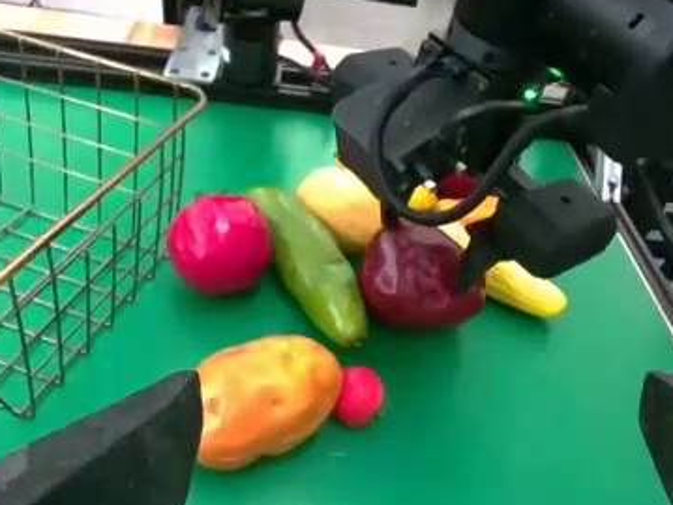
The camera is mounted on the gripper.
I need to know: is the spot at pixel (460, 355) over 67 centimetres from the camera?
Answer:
no
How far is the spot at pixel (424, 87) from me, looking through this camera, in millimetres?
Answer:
approximately 302 millimetres
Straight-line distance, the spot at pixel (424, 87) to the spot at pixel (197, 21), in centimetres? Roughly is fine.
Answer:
approximately 49 centimetres
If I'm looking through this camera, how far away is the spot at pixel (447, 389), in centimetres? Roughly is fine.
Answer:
approximately 40 centimetres
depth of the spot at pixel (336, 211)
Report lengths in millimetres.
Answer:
approximately 462 millimetres
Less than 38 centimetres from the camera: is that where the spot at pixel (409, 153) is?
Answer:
yes
